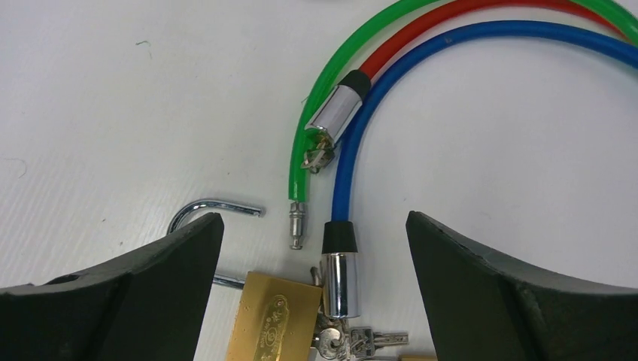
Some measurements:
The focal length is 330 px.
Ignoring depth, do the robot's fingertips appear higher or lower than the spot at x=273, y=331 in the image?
Higher
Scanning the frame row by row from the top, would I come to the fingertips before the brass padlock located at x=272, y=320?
Yes
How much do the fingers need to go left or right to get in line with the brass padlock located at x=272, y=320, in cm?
Left: 2.7 cm
